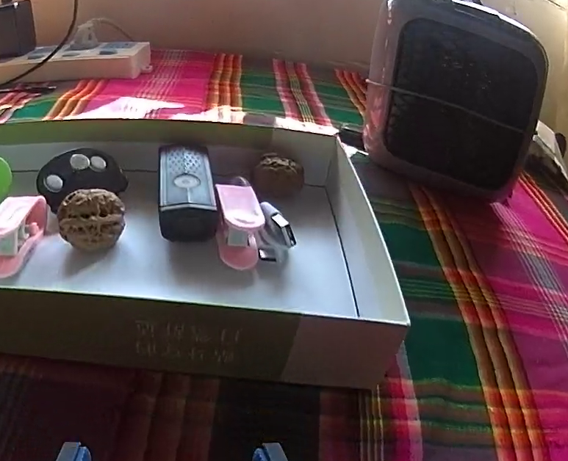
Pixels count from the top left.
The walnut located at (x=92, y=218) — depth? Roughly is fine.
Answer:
Approx. 184 millimetres.
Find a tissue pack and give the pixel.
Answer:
I don't see any tissue pack in this image.
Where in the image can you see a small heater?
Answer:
(x=454, y=99)
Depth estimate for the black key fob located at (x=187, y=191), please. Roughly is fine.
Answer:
Approx. 209 millimetres.
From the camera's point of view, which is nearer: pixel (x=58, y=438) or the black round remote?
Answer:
Pixel (x=58, y=438).
